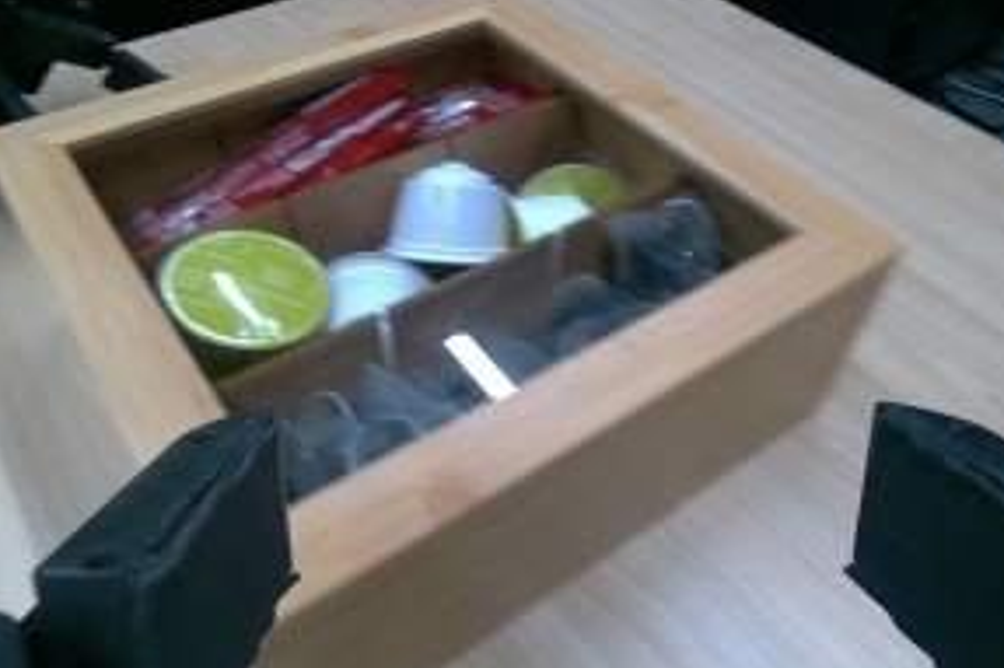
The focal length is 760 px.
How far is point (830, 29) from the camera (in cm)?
152.8
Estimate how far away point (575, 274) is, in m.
0.28
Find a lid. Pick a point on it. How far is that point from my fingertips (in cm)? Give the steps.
Where the fingertips would meet: at (569, 436), depth ≈ 11.2 cm
Lid: at (246, 285), depth ≈ 24.8 cm
Ahead = object depth − fingertip depth = 24.8 − 11.2 = 13.6 cm
Right of the fingertips ≈ -9.5 cm
Down from the fingertips ≈ -4.1 cm
Straight-line distance = √(ahead² + right² + down²) = √(13.6² + (-9.5)² + (-4.1)²) = 17.1 cm
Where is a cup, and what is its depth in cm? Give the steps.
Position in the image: (453, 225)
Opposite edges: (397, 213), (505, 213)
Size in pixels = 505 − 397 = 108 px
Physical size ≈ 4.0 cm
Distance = focal length × physical size / size in pixels = 760 × 4.0 / 108 = 28.1 cm
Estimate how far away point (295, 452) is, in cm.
21.9
